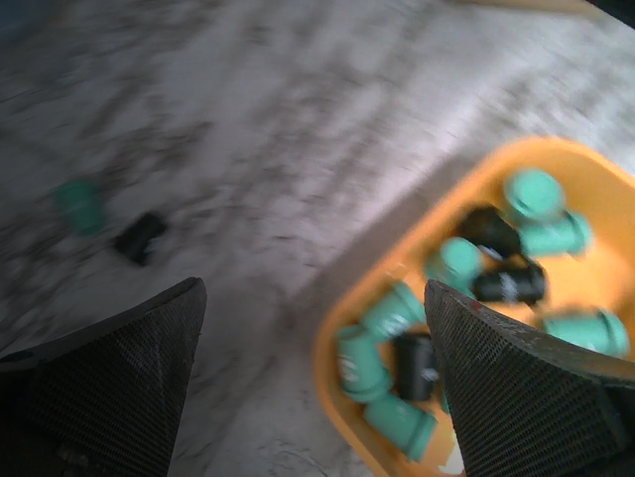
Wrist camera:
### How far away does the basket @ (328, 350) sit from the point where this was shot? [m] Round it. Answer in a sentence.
I'd say 0.25m.

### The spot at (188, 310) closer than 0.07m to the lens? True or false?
False

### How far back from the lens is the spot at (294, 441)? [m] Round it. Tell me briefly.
About 0.28m.

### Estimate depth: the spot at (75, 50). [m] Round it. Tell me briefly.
Depth: 0.41m.

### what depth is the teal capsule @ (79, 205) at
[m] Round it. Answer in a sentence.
It's 0.32m away.

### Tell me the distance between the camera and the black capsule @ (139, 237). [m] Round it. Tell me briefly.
Roughly 0.31m from the viewpoint.

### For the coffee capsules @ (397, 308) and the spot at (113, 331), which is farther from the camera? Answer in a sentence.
The coffee capsules @ (397, 308), it's more distant.

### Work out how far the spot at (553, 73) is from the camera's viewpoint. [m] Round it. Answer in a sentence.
It's about 0.35m away.

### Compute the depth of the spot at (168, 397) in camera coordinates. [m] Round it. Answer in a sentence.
The spot at (168, 397) sits about 0.12m away.

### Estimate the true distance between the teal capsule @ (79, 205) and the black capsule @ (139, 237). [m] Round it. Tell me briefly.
Around 0.07m.

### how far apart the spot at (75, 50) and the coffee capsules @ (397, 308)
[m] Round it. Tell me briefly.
~0.43m

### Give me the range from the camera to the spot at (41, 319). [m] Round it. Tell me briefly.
About 0.32m.

